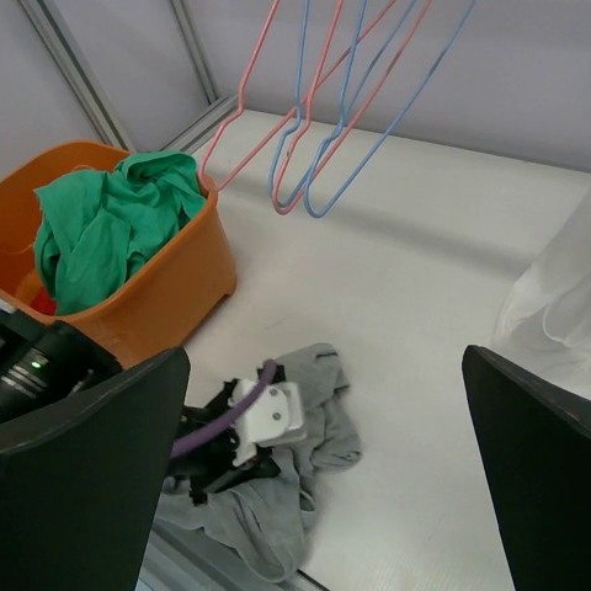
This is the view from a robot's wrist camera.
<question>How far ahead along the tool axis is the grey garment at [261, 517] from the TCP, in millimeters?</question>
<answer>55 millimeters.</answer>
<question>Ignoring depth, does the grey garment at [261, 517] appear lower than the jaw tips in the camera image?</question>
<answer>Yes.</answer>
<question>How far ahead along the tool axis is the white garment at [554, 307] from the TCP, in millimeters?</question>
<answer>163 millimeters.</answer>
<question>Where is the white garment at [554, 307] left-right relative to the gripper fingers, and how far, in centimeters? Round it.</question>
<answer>19 centimeters right.</answer>
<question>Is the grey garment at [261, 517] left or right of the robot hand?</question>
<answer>Left.</answer>
